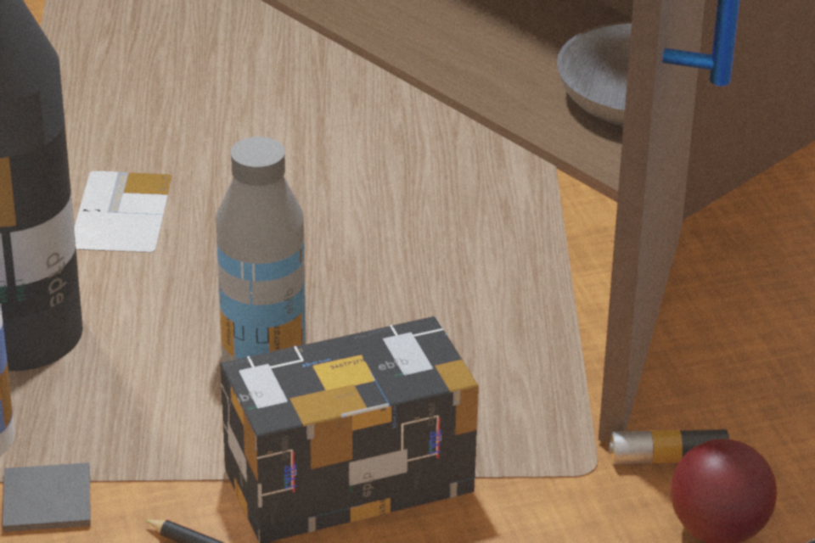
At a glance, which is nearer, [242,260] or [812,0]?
[242,260]

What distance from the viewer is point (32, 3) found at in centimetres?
172.1

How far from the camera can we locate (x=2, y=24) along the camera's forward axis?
126.1 cm

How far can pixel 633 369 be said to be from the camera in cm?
132.7

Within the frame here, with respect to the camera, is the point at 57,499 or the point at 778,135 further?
the point at 778,135

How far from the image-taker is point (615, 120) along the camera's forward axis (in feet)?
5.101

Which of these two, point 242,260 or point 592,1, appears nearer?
point 242,260

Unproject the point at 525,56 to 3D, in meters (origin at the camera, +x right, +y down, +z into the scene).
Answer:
(0.083, -0.151, 1.654)

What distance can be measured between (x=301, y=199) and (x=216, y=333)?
0.486ft

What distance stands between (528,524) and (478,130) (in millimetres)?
389

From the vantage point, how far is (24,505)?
50.38 inches

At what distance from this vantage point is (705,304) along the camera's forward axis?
1442mm

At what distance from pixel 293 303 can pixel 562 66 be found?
336 millimetres

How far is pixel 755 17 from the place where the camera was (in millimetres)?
1465

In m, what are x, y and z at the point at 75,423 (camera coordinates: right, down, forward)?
(-0.189, 0.087, 1.342)

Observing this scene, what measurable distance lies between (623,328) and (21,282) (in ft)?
1.128

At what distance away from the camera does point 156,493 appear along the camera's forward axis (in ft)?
4.257

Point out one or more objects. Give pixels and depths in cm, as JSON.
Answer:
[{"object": "battery", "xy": [658, 445], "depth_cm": 131.1}, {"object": "tile", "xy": [47, 497], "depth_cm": 128.5}]
